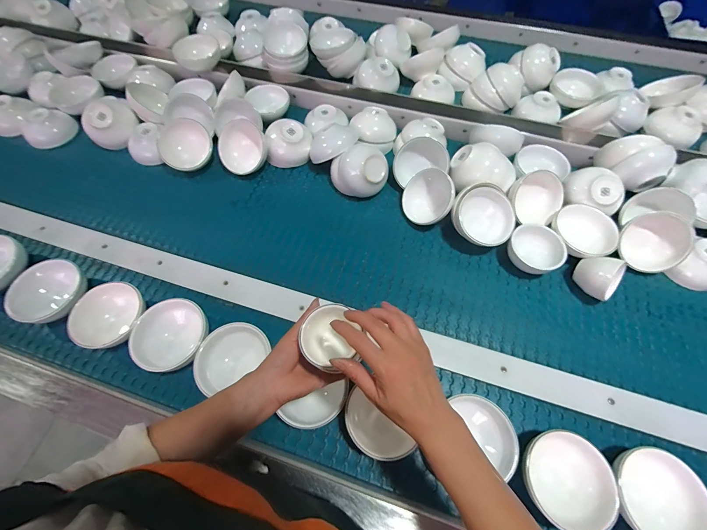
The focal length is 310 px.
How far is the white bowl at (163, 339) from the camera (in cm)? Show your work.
Opposite edges: (130, 333), (207, 333)
Real size ≈ 13.3 cm
Size in pixels = 207 - 130 = 77 px
Depth = focal length * real size / size in pixels = 310 * 13.3 / 77 = 53.5 cm
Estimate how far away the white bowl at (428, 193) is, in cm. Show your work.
Opposite edges: (428, 168), (428, 225)
Real size ≈ 12.1 cm
Size in pixels = 225 - 168 = 57 px
Depth = focal length * real size / size in pixels = 310 * 12.1 / 57 = 65.8 cm
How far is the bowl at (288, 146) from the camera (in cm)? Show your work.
Opposite edges: (287, 118), (287, 168)
Real size ≈ 11.6 cm
Size in pixels = 168 - 118 = 50 px
Depth = focal length * real size / size in pixels = 310 * 11.6 / 50 = 71.9 cm
